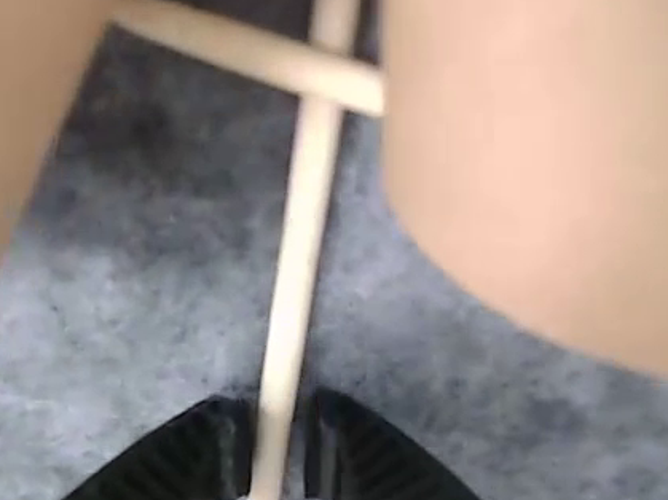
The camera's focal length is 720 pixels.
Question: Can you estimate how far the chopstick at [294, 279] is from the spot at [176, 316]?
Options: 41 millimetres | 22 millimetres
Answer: 22 millimetres

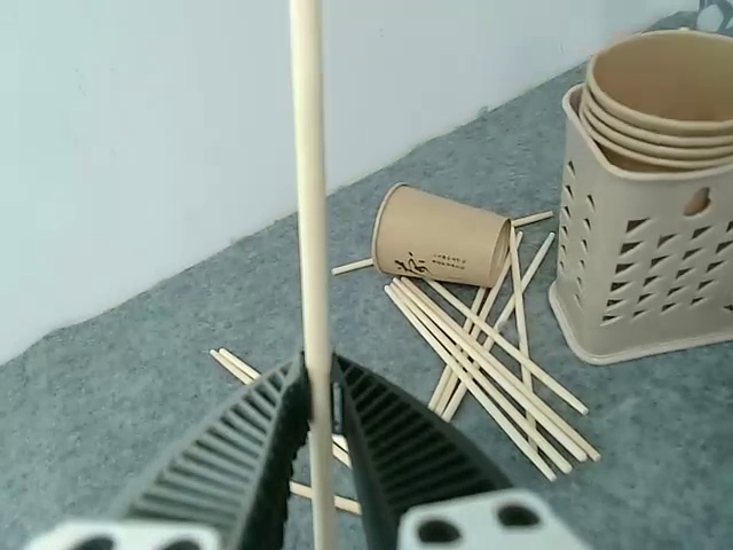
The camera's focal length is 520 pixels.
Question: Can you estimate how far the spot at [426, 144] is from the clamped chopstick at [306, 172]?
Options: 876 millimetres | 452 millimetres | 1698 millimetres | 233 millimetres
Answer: 452 millimetres

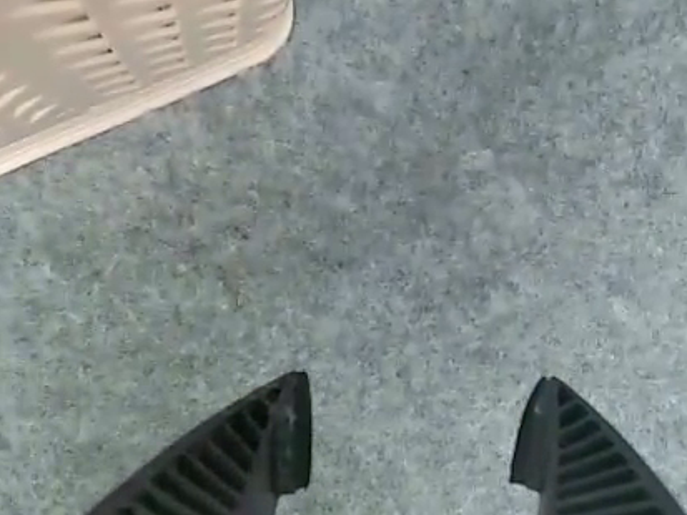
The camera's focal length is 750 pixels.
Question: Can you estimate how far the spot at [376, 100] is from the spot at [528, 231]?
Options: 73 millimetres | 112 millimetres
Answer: 73 millimetres

